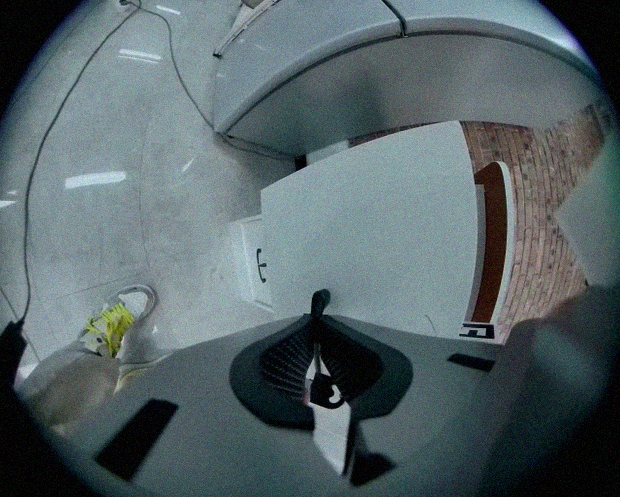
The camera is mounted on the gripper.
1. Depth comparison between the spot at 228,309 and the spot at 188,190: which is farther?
the spot at 228,309
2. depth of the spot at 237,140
49.6 cm
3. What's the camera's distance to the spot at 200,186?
40.0 cm
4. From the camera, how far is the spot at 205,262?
42.3 cm
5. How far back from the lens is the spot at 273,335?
7.4 cm
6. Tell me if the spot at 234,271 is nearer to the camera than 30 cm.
no
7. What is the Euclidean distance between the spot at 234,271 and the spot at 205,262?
11.0 cm
